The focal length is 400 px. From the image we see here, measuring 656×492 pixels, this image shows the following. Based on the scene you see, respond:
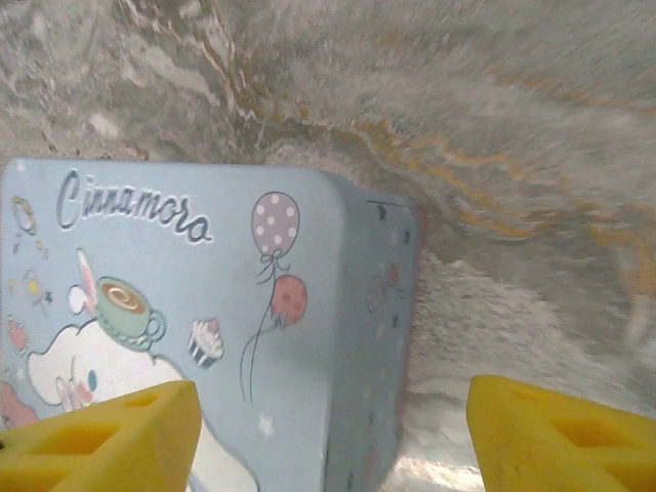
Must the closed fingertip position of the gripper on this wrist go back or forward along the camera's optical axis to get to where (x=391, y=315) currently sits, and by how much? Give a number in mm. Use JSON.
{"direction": "forward", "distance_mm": 43}

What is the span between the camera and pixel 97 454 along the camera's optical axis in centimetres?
6.1

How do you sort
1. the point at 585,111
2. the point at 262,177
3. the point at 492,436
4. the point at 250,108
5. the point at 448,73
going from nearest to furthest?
the point at 492,436 → the point at 262,177 → the point at 585,111 → the point at 448,73 → the point at 250,108

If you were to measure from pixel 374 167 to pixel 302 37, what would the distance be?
0.238 ft

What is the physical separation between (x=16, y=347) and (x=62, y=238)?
66 millimetres

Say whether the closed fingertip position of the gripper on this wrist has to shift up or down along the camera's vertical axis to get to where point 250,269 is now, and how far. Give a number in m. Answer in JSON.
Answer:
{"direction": "up", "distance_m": 0.029}

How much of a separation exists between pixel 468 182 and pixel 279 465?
0.12 m

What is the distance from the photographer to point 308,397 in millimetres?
103

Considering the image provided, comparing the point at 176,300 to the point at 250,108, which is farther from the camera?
the point at 250,108

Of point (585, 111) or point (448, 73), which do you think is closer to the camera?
point (585, 111)

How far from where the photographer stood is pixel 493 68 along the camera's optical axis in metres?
0.15

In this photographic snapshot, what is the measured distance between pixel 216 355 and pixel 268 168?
56mm

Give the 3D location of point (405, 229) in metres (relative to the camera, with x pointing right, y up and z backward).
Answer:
(0.026, 0.006, -0.139)

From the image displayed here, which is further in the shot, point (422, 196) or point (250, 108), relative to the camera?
point (250, 108)

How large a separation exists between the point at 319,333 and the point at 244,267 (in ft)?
0.09

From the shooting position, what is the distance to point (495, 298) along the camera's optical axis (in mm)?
150

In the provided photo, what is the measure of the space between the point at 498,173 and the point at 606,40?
52 millimetres

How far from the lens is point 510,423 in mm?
74

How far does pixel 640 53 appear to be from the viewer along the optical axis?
4.96 inches

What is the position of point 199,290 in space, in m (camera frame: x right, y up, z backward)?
(-0.039, -0.013, -0.119)

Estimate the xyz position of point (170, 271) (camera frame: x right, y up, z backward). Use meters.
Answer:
(-0.050, -0.008, -0.125)

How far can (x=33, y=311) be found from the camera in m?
0.17

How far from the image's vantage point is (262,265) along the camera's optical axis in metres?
0.11

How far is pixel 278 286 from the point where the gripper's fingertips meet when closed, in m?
0.03

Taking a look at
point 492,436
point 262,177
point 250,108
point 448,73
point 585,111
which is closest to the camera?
point 492,436

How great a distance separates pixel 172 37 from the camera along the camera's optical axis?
227mm

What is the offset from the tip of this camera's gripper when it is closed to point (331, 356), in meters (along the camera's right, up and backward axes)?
(-0.001, 0.008, -0.005)
